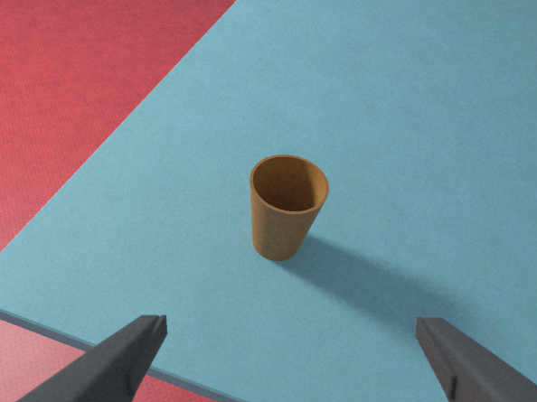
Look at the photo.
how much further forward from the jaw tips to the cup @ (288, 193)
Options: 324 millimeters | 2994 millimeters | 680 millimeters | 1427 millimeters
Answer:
324 millimeters
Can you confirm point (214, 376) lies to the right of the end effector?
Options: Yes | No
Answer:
No
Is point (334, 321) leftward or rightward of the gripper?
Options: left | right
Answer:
right
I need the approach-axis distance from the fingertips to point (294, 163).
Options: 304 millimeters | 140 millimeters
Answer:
304 millimeters
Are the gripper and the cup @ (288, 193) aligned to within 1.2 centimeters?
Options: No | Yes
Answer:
No
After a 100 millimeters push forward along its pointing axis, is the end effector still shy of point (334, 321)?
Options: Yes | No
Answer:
Yes
